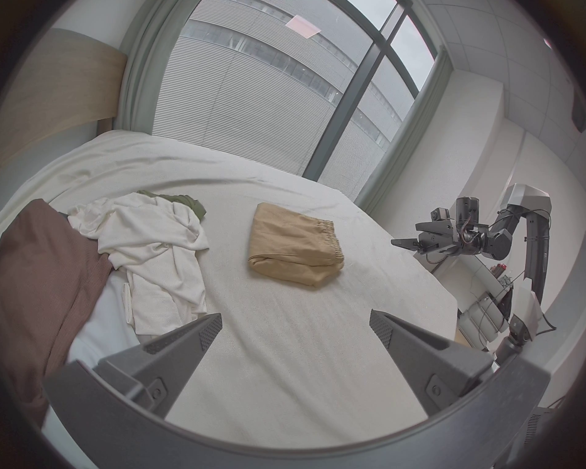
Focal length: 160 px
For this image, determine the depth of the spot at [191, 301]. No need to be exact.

about 18 cm

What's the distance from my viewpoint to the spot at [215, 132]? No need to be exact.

about 93 cm

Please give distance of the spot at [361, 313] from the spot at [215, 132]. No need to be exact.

about 128 cm

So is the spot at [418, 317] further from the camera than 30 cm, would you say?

yes

